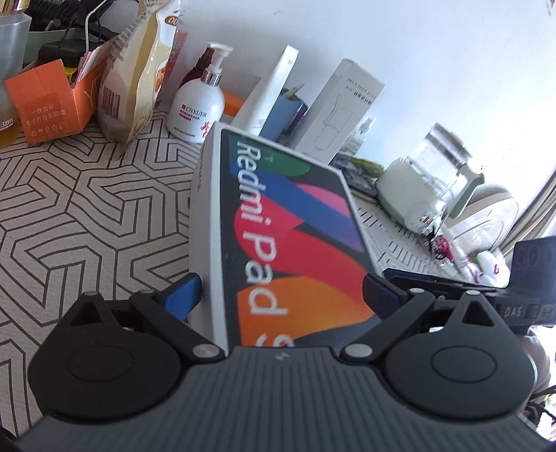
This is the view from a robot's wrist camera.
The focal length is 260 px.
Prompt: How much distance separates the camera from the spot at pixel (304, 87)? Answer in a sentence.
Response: Measured from the camera, the spot at pixel (304, 87) is 461 mm away.

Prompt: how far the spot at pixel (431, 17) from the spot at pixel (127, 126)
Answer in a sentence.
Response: distance from the spot at pixel (431, 17) to the spot at pixel (127, 126) is roughly 629 mm

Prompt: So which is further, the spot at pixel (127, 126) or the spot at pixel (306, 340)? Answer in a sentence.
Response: Seen from the camera, of the spot at pixel (127, 126) and the spot at pixel (306, 340) the further one is the spot at pixel (127, 126).

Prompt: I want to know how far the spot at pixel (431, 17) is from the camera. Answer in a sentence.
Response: The photo places the spot at pixel (431, 17) at a depth of 378 mm.

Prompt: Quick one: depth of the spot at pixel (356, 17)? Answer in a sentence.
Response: The distance between the lens and the spot at pixel (356, 17) is 373 mm.

